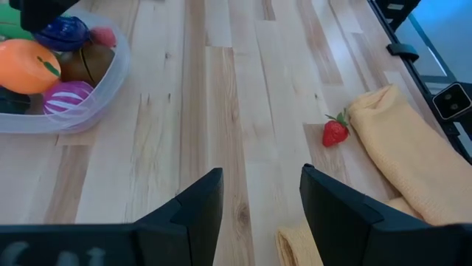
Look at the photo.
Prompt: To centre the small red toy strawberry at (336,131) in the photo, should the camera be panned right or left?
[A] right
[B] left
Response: A

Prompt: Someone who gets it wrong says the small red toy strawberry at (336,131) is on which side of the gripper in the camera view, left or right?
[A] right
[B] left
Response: B

